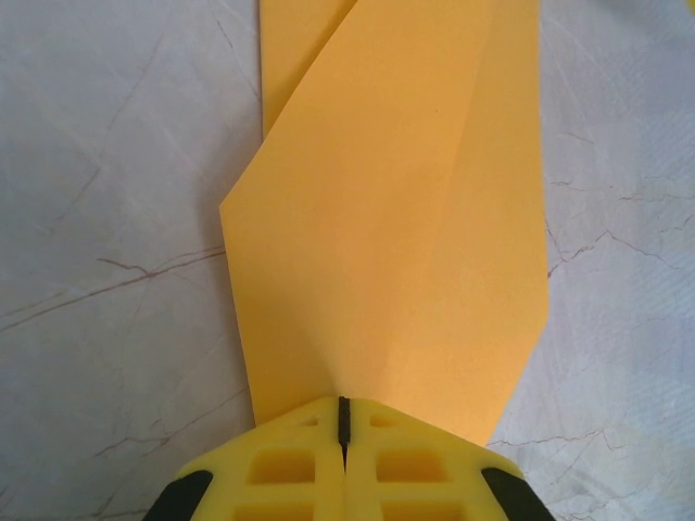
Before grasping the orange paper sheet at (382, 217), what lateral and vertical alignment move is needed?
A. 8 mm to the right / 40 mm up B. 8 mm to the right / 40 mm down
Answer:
A. 8 mm to the right / 40 mm up
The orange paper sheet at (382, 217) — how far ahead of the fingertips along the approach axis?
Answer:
21 mm
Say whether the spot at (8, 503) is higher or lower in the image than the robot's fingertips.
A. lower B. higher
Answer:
A. lower
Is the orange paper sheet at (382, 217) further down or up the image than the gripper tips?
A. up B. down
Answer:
A. up
